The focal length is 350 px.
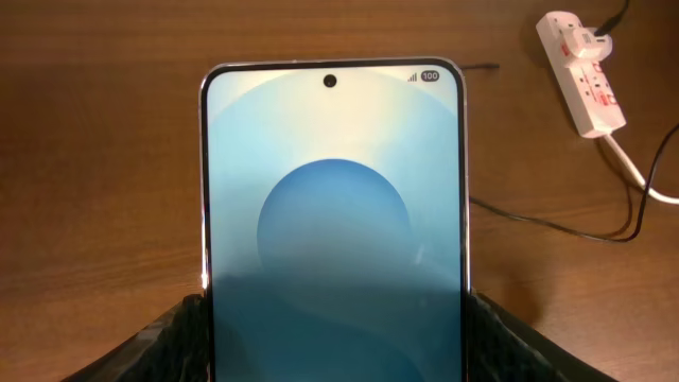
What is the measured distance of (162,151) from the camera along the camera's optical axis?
392 millimetres

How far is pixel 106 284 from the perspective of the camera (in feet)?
1.118

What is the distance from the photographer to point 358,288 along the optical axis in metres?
0.092

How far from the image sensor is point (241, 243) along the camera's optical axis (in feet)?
0.302

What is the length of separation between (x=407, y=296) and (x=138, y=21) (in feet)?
1.673

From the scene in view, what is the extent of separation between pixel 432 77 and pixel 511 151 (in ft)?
1.406

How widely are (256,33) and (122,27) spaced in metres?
0.166

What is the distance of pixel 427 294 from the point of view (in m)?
0.092

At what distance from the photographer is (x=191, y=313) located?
82 mm

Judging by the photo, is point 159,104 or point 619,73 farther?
point 619,73

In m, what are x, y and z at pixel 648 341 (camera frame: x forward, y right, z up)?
(0.408, 0.368, -0.178)

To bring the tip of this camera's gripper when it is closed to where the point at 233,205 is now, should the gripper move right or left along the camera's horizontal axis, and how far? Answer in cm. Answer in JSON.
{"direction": "left", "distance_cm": 2.7}

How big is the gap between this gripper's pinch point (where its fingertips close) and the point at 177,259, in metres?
0.314

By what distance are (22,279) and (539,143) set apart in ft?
2.039

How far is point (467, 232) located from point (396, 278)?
23 millimetres

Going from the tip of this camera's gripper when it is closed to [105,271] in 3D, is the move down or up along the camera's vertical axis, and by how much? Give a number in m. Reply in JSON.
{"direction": "down", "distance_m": 0.046}

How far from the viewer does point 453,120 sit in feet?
0.298

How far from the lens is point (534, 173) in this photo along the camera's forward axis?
1.505 ft

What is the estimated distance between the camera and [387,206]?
3.60 inches

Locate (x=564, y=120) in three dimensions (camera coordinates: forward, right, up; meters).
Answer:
(0.495, 0.326, 0.104)

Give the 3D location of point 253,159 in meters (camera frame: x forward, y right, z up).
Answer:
(0.092, -0.023, 0.009)

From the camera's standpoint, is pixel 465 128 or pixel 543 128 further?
pixel 543 128

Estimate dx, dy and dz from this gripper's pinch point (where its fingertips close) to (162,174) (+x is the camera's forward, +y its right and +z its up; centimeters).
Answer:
(28.9, -19.7, 5.3)

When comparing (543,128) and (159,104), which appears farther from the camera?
(543,128)

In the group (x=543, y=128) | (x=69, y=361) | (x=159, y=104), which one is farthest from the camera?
(x=543, y=128)

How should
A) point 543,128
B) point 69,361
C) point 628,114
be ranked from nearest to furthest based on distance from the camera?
point 69,361 → point 543,128 → point 628,114

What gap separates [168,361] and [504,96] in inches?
20.88
